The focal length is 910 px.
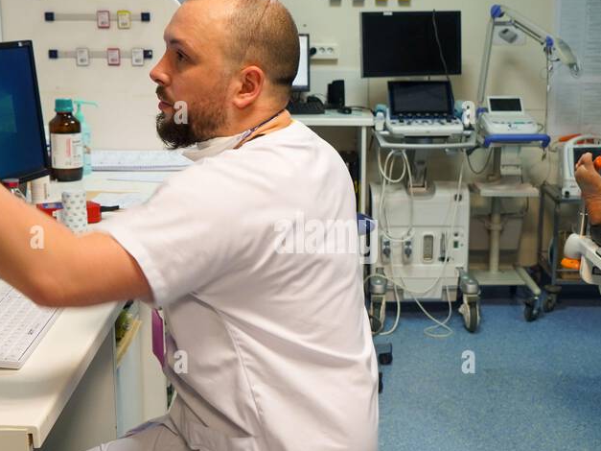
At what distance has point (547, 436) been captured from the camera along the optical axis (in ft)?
9.85

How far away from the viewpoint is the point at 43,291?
115 cm

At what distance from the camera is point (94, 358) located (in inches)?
72.6

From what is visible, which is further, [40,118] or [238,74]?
[40,118]

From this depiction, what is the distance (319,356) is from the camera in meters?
1.36

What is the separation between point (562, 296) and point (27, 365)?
3.54 m

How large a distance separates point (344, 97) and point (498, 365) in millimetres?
1587

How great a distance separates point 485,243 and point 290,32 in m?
3.46

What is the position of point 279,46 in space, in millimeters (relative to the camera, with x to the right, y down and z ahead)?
(-33, -280, 1452)

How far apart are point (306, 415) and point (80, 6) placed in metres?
2.18

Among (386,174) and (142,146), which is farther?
(386,174)

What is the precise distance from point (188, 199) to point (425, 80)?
11.1 feet

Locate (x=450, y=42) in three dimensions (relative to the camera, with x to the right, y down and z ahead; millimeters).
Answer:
(707, -853, 4307)

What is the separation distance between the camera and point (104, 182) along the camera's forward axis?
2768mm

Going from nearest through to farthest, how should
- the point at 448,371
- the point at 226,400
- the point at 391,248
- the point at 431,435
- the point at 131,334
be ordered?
the point at 226,400, the point at 131,334, the point at 431,435, the point at 448,371, the point at 391,248

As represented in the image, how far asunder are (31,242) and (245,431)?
43 cm

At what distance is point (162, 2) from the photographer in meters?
3.14

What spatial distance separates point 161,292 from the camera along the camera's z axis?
1.21 metres

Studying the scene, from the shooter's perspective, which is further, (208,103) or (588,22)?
(588,22)

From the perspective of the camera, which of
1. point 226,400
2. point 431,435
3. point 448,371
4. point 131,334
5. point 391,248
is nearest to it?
point 226,400

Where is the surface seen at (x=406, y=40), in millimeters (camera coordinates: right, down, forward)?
(496, -854, 4277)

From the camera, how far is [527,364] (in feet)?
12.0

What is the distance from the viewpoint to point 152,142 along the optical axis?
3248 millimetres
